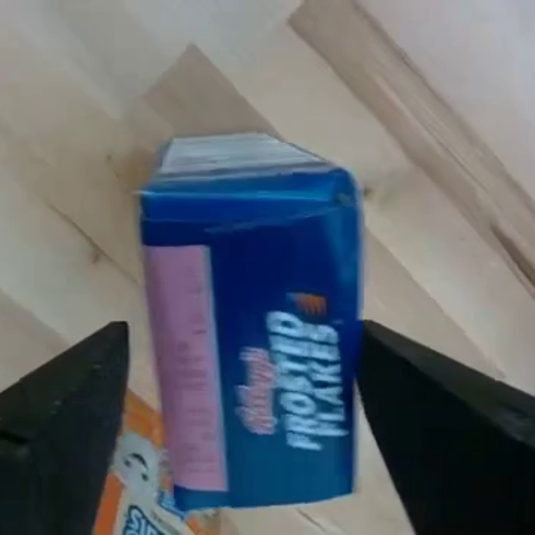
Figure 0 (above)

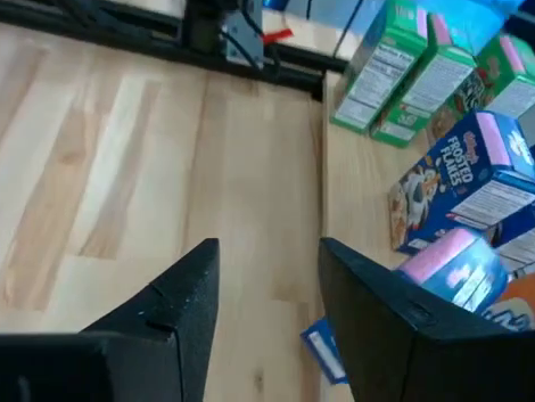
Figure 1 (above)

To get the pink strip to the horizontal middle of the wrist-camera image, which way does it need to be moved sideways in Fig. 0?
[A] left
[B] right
[B]

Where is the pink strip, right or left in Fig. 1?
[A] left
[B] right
[B]

